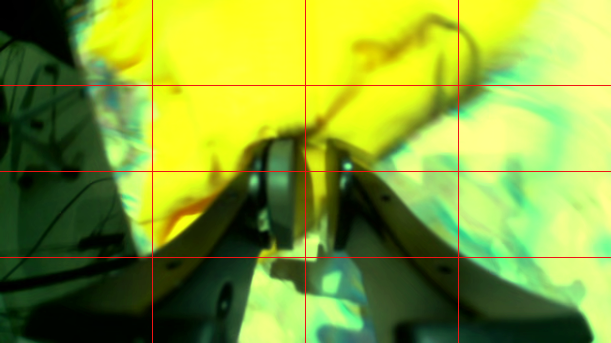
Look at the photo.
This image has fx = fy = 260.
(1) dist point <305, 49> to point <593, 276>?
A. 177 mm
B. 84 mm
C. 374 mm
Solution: A
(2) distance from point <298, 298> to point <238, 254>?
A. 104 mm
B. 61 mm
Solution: A
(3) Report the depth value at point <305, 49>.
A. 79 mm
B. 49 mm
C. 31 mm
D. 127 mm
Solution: D
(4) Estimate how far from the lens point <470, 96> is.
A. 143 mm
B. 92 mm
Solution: A
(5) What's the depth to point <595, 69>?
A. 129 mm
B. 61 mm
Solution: A
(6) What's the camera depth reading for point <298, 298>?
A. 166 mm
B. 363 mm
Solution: A
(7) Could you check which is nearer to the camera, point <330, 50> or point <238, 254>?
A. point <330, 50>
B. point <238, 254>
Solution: B
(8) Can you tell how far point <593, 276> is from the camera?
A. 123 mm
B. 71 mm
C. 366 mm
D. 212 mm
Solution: A
